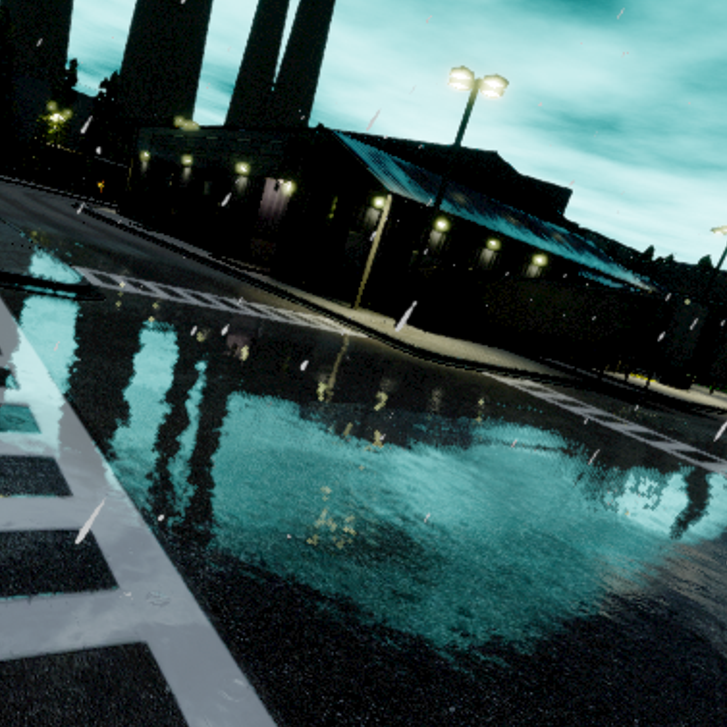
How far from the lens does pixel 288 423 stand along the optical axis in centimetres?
942

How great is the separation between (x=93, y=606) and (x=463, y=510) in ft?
17.3

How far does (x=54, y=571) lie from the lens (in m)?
4.05

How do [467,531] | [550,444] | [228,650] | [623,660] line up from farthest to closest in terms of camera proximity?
[550,444] > [467,531] > [623,660] > [228,650]

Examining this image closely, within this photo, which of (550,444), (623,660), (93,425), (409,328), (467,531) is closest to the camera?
(623,660)

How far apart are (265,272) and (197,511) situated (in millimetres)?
30051

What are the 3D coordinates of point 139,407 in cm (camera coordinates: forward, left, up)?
(795, 302, -60)

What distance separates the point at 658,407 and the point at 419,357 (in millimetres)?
13825

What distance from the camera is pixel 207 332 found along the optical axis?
1459cm

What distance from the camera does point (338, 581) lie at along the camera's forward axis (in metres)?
5.28

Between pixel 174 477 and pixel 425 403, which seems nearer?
pixel 174 477

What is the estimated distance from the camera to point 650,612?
6.88 m

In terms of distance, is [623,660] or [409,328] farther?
[409,328]

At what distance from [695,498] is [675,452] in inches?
220

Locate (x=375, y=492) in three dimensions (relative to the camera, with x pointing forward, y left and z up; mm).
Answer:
(7703, -114, -1634)

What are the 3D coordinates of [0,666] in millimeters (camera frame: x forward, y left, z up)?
(3099, 2035, -1701)

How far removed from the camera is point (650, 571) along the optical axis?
8.13 m

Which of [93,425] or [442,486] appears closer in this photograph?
[93,425]

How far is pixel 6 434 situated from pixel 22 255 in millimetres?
11908

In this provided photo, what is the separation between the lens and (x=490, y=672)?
4.74m

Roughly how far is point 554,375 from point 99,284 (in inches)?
732

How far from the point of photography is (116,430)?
692 cm

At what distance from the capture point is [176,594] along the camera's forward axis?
169 inches
